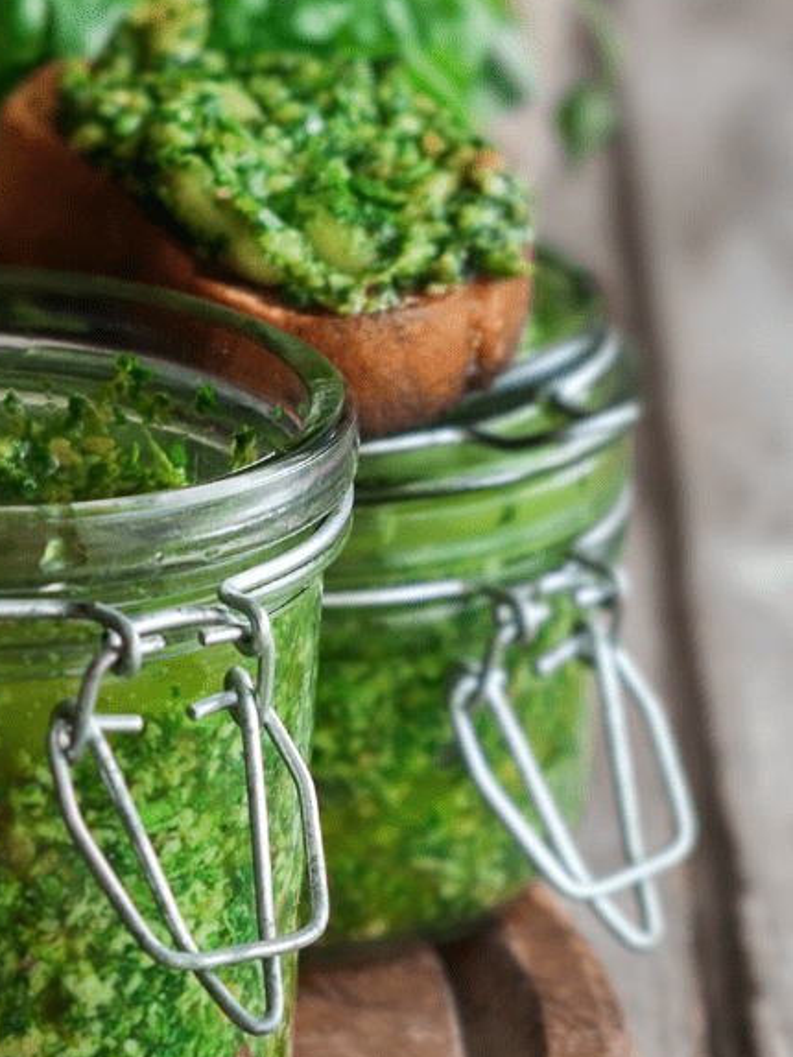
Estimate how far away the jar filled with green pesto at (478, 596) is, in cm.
69.7
